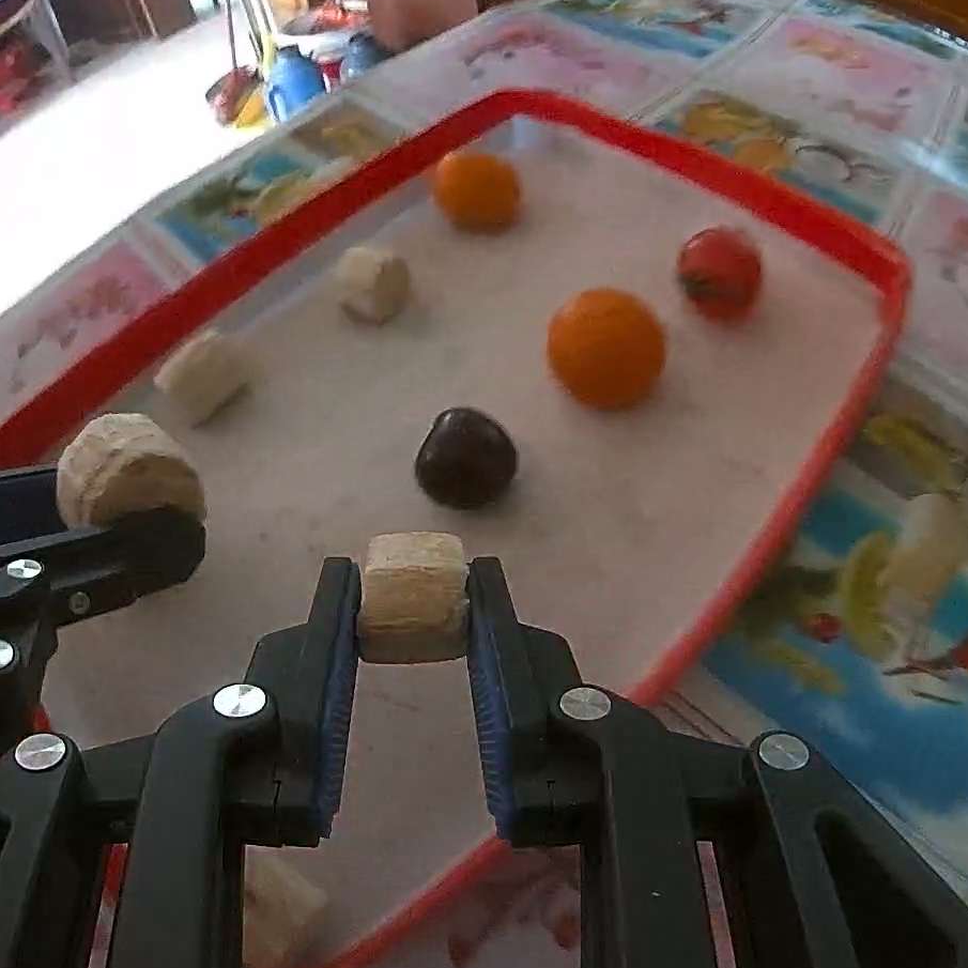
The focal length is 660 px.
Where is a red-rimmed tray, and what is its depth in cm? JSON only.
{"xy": [638, 524], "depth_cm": 17.0}
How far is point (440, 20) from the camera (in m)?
1.383
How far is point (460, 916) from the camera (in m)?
0.119
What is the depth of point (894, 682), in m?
0.127
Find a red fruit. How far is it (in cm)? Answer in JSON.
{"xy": [721, 259], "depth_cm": 19.0}
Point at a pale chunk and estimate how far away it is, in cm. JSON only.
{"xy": [412, 572], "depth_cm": 10.8}
